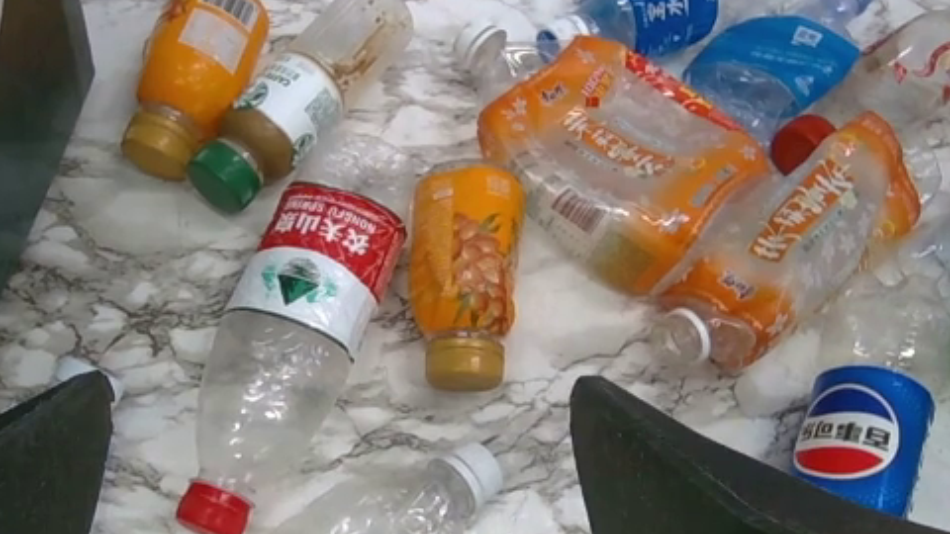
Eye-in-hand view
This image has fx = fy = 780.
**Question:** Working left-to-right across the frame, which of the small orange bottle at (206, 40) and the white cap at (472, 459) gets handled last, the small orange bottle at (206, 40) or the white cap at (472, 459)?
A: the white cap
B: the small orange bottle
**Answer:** A

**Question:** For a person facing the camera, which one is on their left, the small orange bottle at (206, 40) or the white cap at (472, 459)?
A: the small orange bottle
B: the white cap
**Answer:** B

